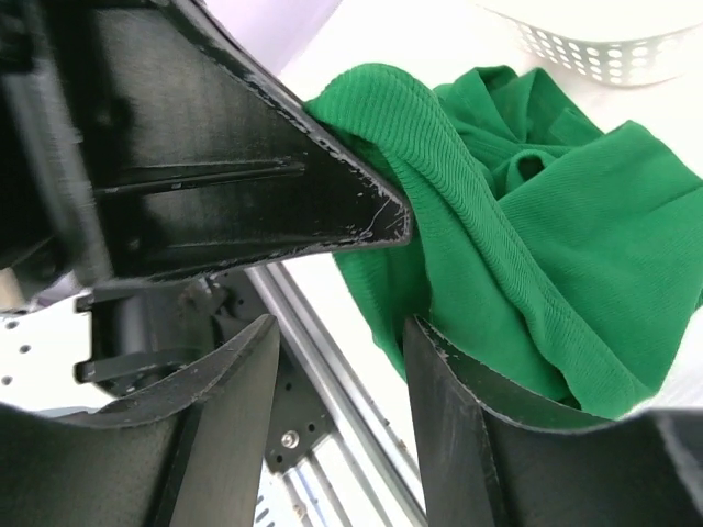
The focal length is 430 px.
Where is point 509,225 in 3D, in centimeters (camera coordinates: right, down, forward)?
(5.1, -1.3, 13.8)

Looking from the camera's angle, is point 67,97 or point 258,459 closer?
point 67,97

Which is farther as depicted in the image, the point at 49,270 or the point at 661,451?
the point at 49,270

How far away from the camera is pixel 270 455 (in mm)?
348

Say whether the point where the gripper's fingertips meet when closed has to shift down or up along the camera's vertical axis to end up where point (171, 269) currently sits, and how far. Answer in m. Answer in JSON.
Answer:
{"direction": "up", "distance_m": 0.020}

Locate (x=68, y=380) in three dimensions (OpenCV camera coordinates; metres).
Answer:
(-0.171, 0.069, 0.258)

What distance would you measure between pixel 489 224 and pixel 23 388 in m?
0.28

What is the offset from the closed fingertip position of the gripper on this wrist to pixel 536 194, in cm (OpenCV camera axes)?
(9.5, -5.6, 6.2)

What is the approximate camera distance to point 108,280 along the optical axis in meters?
0.10

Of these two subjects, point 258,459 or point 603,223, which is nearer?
point 258,459

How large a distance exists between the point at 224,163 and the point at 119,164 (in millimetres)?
24

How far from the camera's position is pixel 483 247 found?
0.13m

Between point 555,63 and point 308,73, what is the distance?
0.817 feet

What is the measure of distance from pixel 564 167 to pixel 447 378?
16.6 cm

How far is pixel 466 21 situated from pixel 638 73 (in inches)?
6.31

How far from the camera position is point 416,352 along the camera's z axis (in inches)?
4.86

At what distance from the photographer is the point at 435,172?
11.4 cm

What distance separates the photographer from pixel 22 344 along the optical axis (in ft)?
0.86

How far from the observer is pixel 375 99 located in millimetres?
106

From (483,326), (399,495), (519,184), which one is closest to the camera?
(483,326)

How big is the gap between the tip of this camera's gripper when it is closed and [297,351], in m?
0.23

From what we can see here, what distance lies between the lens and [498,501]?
0.06 meters

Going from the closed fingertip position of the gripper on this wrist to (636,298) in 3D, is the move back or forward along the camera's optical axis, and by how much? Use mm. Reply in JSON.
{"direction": "forward", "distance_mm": 52}

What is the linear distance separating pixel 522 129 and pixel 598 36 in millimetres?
68

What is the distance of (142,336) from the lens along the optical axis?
0.878ft

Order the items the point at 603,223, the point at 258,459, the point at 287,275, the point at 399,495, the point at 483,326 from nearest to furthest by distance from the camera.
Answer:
the point at 258,459, the point at 483,326, the point at 603,223, the point at 399,495, the point at 287,275

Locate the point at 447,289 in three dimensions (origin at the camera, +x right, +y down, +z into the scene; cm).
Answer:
(3.0, 0.7, 13.5)
